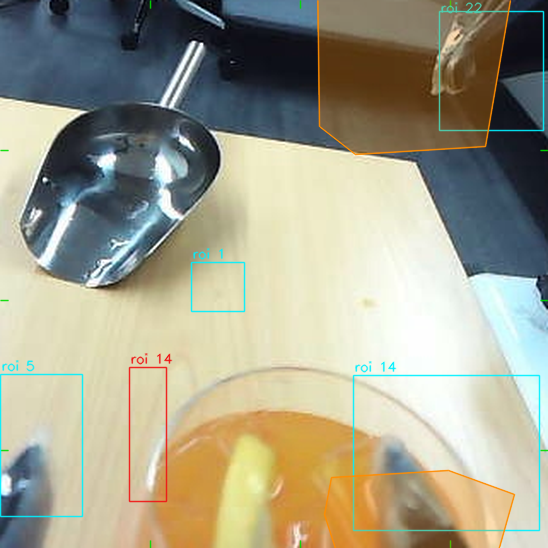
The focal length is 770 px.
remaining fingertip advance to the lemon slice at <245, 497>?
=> Around 33 mm.
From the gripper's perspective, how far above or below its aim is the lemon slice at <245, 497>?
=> 46 mm down.
